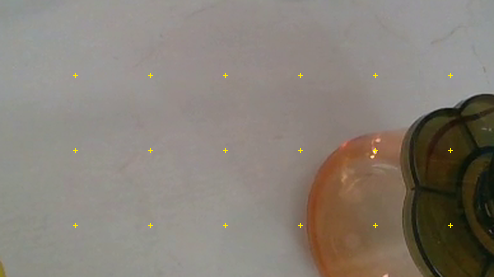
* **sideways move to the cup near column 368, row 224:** 5.6 centimeters right
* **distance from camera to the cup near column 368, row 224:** 24.3 centimeters
